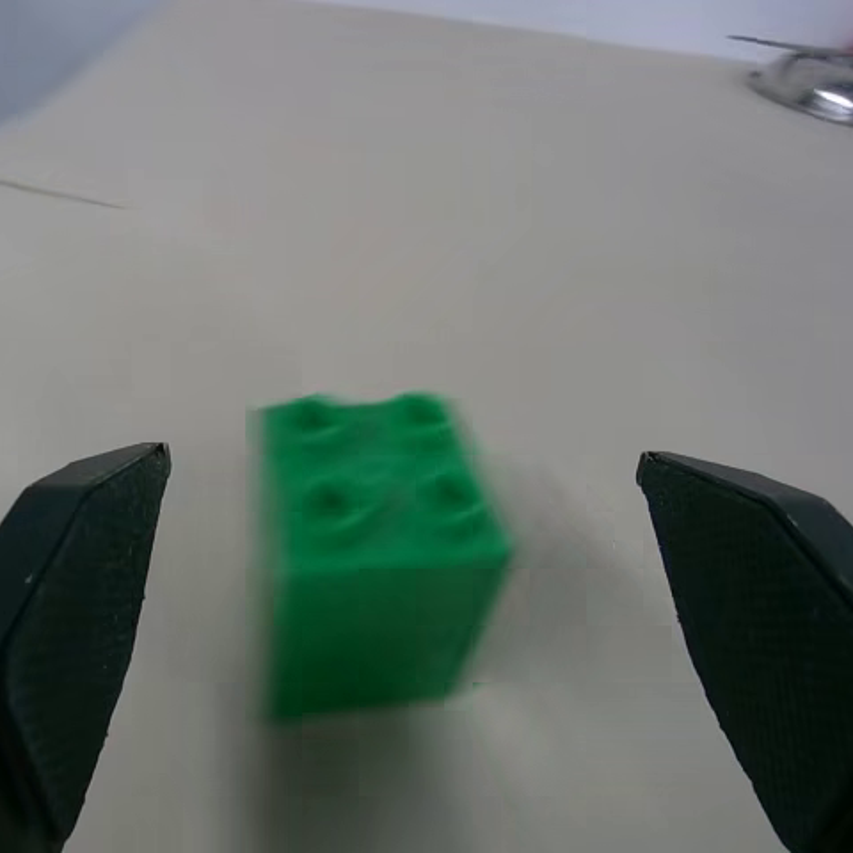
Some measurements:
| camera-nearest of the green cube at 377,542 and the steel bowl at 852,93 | The green cube |
